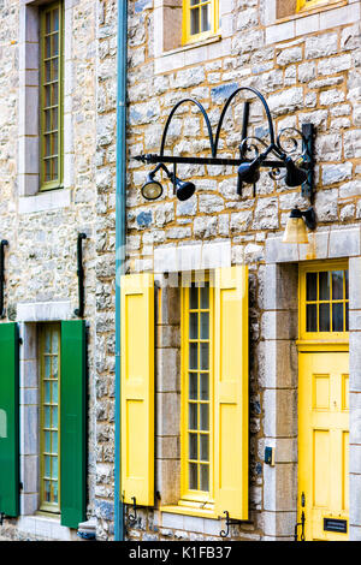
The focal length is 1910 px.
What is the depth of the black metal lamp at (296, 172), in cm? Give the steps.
Opposite edges: (289, 157), (289, 187)
Physical size ≈ 19.8 cm
Apparent size = 187 - 157 = 30 px
Distance = focal length × physical size / apparent size = 1910 × 19.8 / 30 = 1260.6 cm
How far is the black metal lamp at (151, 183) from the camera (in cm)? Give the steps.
Opposite edges: (155, 166), (159, 198)
Physical size ≈ 23.1 cm
Apparent size = √((159 - 155)² + (198 - 166)²) = 32 px
Distance = focal length × physical size / apparent size = 1910 × 23.1 / 32 = 1378.8 cm
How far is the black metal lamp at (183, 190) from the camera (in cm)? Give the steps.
Opposite edges: (172, 175), (188, 199)
Physical size ≈ 20.9 cm
Apparent size = √((188 - 172)² + (199 - 175)²) = 29 px
Distance = focal length × physical size / apparent size = 1910 × 20.9 / 29 = 1376.5 cm
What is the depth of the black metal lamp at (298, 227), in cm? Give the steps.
Opposite edges: (297, 206), (297, 244)
Physical size ≈ 25.8 cm
Apparent size = 244 - 206 = 38 px
Distance = focal length × physical size / apparent size = 1910 × 25.8 / 38 = 1296.8 cm
